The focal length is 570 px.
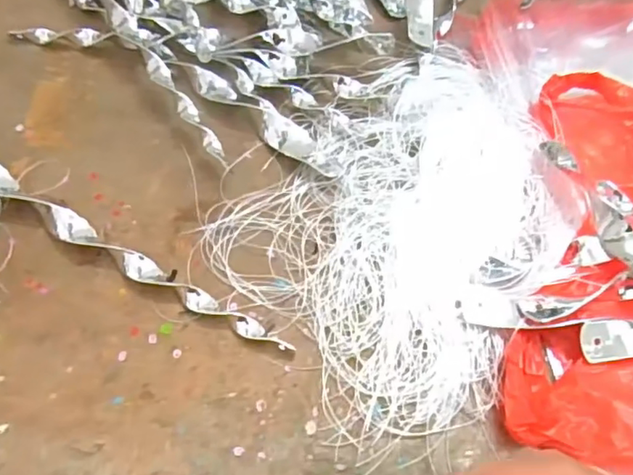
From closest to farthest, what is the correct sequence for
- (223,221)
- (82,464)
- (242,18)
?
1. (82,464)
2. (223,221)
3. (242,18)

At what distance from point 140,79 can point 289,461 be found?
0.30 m

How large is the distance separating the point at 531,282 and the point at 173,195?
24.6 centimetres

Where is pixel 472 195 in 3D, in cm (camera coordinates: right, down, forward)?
(11.1, -3.0, 40.4)

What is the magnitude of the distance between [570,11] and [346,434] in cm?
44.1

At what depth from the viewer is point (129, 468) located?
305mm

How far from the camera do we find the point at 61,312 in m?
0.35

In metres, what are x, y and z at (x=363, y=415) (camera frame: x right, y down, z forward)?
(0.027, 0.102, 0.326)

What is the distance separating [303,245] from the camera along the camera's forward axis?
14.97 inches

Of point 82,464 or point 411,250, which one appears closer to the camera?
point 82,464

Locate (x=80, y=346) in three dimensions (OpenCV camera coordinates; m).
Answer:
(-0.139, 0.064, 0.337)

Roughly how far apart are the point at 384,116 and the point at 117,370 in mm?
260

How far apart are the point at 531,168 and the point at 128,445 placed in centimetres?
32.6

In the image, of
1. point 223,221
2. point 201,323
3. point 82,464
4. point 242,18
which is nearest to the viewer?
point 82,464

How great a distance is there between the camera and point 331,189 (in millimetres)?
402

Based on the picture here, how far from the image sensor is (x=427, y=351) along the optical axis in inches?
13.56

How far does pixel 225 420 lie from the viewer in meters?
0.32

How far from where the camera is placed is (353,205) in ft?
1.29

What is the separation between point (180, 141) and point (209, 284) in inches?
4.71

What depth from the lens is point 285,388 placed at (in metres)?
0.33

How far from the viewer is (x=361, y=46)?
47.5cm

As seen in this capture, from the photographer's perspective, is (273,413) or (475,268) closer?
(273,413)
